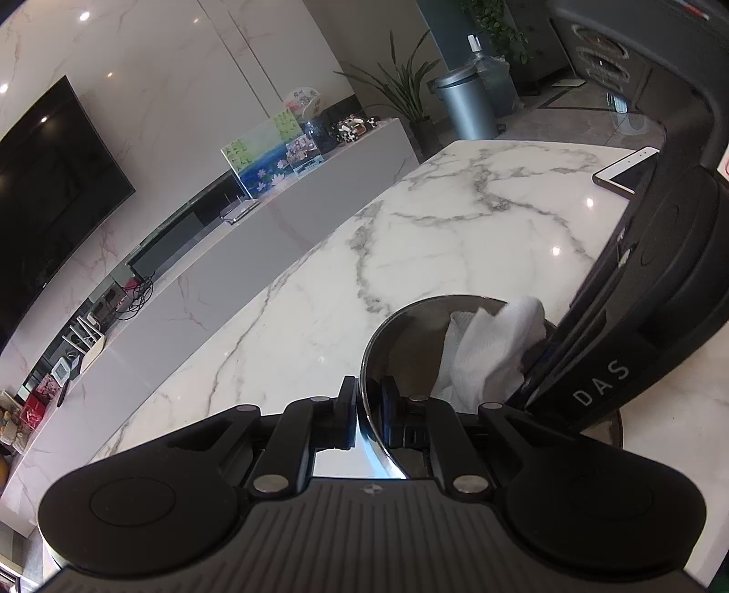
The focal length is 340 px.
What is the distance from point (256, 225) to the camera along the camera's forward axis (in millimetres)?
1335

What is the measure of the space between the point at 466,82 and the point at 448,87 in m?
0.10

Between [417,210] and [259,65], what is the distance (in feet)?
4.74

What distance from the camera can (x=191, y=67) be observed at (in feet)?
3.67

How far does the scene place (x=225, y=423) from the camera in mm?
86

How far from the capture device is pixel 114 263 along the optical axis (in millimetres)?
1231

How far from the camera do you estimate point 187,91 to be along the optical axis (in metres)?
1.16

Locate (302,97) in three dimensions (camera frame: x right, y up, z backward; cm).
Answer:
(-33.3, 100.7, -142.1)

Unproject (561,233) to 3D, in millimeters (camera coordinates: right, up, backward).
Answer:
(194, 72, -303)

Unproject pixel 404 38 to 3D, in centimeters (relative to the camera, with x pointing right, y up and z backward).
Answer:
(20.2, 160.8, -159.3)

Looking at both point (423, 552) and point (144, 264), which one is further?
point (144, 264)

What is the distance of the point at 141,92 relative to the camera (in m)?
1.03

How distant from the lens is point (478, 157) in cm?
51.9

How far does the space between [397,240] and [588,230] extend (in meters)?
0.23

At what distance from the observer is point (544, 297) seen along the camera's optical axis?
260 mm

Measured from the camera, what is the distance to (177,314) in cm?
125.1

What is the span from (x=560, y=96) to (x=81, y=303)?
3.11 m

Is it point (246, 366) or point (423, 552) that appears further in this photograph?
point (246, 366)

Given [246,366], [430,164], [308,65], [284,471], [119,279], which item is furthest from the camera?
[308,65]

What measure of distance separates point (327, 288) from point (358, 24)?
6.110 feet

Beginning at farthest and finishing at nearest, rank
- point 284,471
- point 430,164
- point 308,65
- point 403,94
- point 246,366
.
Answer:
point 403,94 → point 308,65 → point 430,164 → point 246,366 → point 284,471

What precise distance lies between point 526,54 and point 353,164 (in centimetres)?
165.3

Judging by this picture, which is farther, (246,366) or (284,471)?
(246,366)
